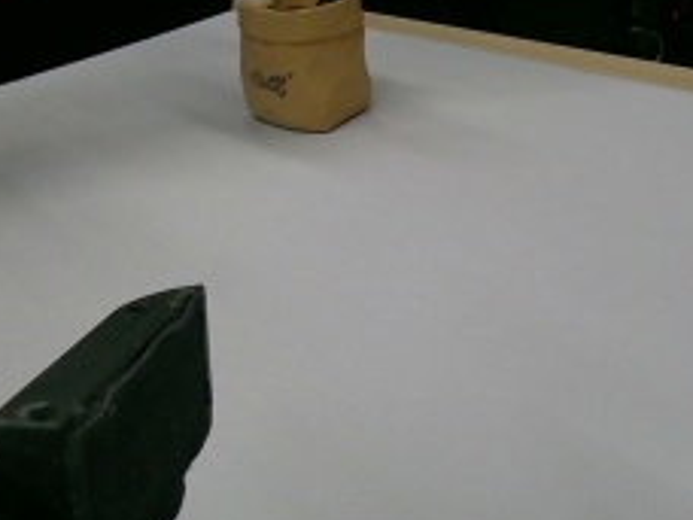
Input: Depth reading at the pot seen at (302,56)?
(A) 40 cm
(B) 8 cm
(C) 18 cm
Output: A
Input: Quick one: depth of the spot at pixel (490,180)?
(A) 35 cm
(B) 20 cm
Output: A
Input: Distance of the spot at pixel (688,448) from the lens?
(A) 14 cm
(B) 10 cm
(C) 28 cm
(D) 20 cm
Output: D
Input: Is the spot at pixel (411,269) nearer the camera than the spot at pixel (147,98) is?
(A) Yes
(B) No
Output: A
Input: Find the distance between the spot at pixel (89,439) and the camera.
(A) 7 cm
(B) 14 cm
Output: A
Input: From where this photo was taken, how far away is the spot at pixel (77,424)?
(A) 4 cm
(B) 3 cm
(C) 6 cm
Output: C
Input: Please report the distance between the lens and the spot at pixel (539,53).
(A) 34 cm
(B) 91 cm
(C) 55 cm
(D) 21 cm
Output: C
